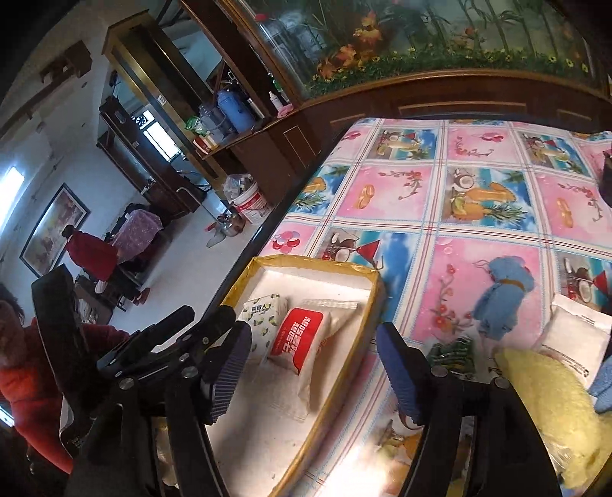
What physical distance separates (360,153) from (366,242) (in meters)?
0.225

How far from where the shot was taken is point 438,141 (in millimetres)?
343

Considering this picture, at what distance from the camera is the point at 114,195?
3.139 metres

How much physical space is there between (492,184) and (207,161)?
2.163 meters

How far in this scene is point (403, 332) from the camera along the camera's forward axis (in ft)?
0.657

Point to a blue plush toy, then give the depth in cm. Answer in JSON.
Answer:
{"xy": [501, 298], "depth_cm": 14.1}

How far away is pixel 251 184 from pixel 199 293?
1.009m

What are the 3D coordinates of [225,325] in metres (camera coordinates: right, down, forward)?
(-0.066, 0.047, 0.168)

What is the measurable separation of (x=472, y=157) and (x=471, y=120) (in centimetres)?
16.2

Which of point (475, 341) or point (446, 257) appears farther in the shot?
point (446, 257)

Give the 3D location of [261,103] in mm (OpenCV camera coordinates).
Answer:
(-318, -1018, 1222)

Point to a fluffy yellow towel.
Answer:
(550,401)

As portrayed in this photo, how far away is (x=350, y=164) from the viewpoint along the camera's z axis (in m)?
0.404

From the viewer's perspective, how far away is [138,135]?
230.8 centimetres

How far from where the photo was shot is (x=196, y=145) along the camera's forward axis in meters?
1.630

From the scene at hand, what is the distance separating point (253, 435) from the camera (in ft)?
0.638

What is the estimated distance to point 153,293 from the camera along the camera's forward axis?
2429 mm

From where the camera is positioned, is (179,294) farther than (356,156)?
Yes

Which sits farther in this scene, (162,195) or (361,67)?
(162,195)
